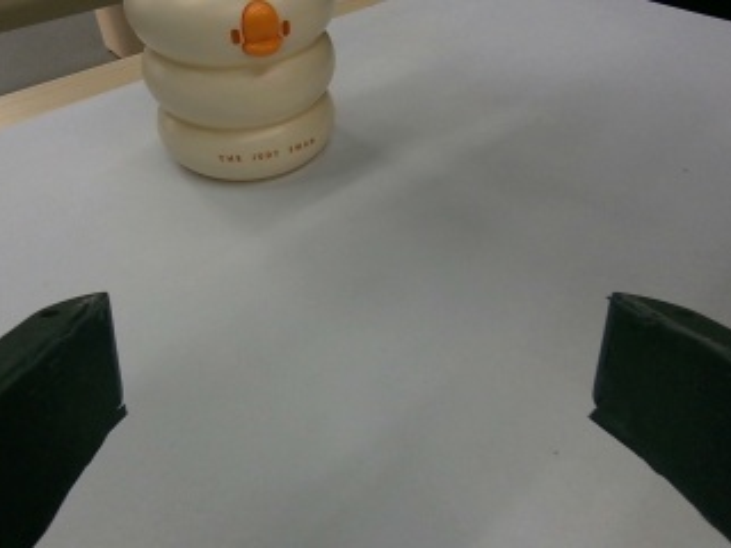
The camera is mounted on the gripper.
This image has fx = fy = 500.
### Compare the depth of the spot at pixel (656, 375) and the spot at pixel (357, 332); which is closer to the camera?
The spot at pixel (656, 375)

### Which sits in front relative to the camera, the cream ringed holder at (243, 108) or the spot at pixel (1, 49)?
The cream ringed holder at (243, 108)

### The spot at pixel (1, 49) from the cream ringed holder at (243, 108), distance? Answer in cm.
Roughly 167.6 centimeters

